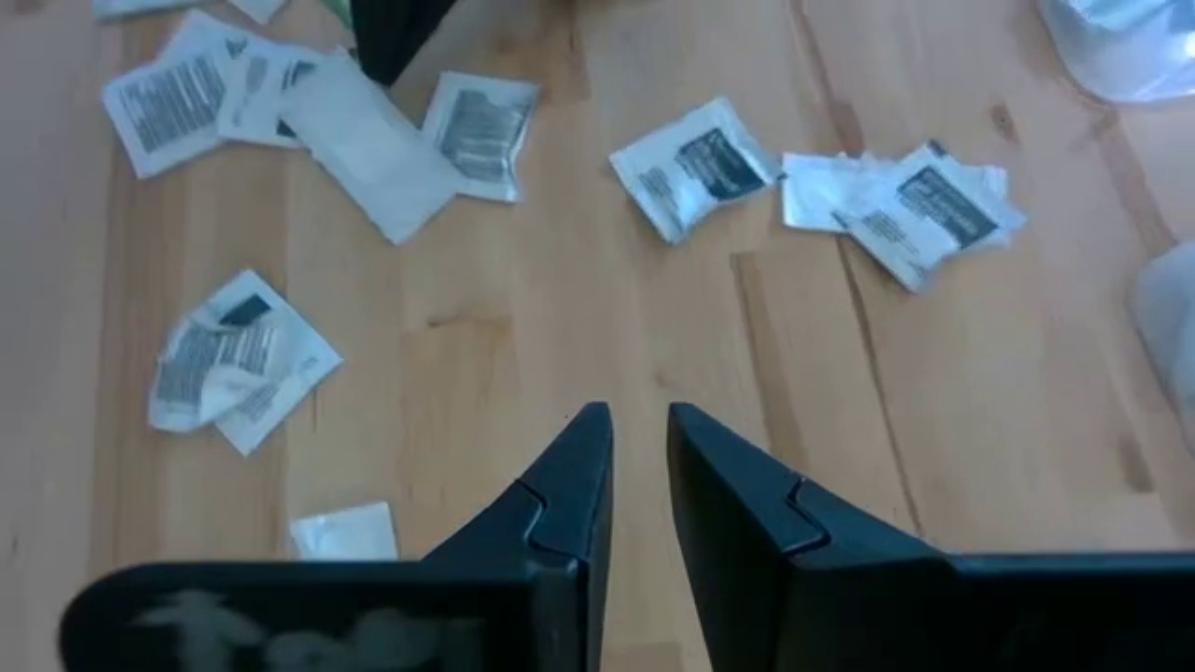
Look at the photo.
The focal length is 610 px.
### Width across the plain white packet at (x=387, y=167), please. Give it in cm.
3.9

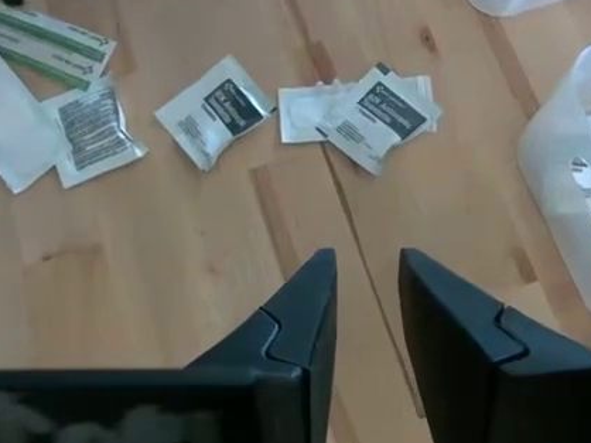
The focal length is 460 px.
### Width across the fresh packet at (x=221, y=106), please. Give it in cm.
5.6

